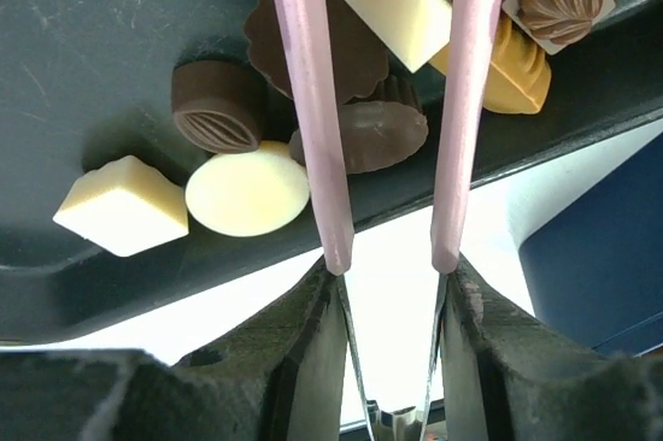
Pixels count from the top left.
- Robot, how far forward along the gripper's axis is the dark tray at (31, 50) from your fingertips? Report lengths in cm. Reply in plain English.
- Depth-wise, along the approach, the dark tray at (31, 50) lies in front of the fingers by 2.2 cm.
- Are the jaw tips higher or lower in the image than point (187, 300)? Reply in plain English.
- In the image, the jaw tips appear higher than point (187, 300).
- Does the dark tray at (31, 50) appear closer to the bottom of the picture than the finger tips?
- No.
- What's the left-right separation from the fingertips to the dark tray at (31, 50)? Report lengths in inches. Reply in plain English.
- Relative to the jaws, the side-to-side position of the dark tray at (31, 50) is 3.3 in left.
